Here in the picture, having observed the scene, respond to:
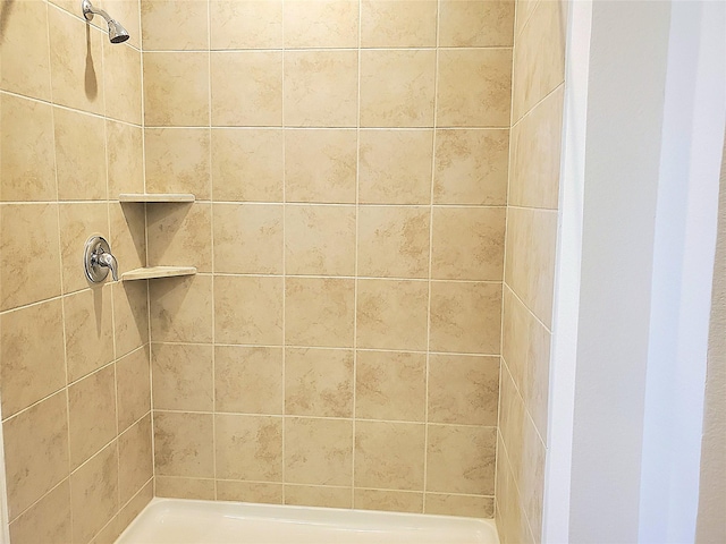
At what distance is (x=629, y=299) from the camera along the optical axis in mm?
841

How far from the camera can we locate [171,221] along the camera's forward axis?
1.81m

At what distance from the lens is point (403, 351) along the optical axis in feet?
5.91

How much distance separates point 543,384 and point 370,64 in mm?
1117

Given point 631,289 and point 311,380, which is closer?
point 631,289

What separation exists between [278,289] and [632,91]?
1244mm

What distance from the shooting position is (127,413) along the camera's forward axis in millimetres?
1733

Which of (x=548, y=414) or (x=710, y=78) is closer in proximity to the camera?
(x=710, y=78)

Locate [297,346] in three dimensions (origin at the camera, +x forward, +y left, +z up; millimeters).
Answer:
(1827, 214, -244)

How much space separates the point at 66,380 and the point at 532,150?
127 centimetres

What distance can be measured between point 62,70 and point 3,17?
0.20m

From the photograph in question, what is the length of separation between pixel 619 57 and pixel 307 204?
111 cm

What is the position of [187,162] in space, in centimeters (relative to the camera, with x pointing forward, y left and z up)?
(179, 56, 35)

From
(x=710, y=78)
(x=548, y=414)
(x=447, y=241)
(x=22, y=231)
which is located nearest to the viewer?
(x=710, y=78)

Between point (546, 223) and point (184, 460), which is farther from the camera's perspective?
point (184, 460)

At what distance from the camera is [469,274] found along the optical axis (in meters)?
1.75

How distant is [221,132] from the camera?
69.7 inches

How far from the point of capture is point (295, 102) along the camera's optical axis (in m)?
1.74

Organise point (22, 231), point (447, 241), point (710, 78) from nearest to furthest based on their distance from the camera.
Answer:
point (710, 78) < point (22, 231) < point (447, 241)

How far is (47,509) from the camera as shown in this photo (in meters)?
1.34

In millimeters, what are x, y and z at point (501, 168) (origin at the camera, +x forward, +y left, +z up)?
(1707, -426, 318)

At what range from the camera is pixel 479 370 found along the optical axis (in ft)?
5.85

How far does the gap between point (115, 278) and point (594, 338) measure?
122cm
